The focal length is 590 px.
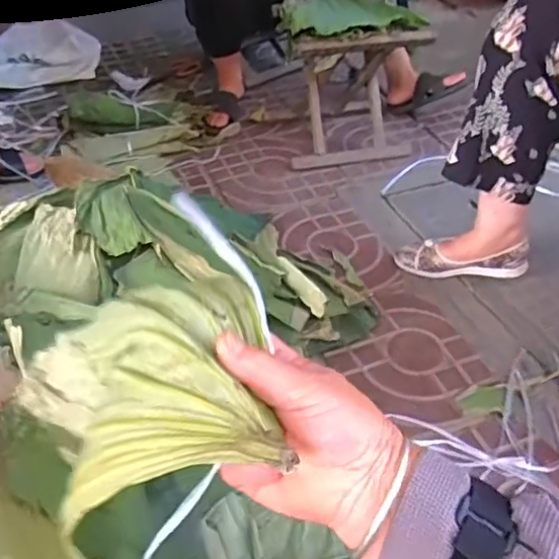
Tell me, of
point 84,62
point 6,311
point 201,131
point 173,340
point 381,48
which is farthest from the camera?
point 84,62

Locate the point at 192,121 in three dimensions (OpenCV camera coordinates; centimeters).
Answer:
(-22.7, -41.4, 156.6)

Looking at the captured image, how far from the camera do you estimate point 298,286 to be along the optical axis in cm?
101.2

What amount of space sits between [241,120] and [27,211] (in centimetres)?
79.9

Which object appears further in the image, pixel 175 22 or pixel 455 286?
pixel 175 22

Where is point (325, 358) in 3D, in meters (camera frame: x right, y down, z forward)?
(0.080, 0.138, 1.027)

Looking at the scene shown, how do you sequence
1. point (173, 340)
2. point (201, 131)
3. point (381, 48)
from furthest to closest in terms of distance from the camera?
point (201, 131)
point (381, 48)
point (173, 340)

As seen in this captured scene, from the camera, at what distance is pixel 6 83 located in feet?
5.914

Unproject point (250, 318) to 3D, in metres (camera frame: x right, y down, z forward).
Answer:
(-0.016, 0.021, 0.321)

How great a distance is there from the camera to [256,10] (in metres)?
1.548

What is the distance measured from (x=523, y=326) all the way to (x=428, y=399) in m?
0.275

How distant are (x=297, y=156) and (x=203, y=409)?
4.284 ft

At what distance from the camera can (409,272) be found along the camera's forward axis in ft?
3.978

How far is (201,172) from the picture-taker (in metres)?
1.472

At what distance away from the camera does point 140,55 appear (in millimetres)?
2008

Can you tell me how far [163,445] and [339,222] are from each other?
1.101 meters

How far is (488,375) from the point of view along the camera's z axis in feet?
3.378

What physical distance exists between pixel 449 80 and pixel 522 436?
101.6 centimetres

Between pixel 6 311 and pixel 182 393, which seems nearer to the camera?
pixel 182 393

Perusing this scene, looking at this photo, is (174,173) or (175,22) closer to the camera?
(174,173)

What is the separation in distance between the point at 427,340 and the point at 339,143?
28.55 inches

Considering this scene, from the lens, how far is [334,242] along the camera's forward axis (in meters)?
1.261

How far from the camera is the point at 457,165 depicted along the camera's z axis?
1.022 metres
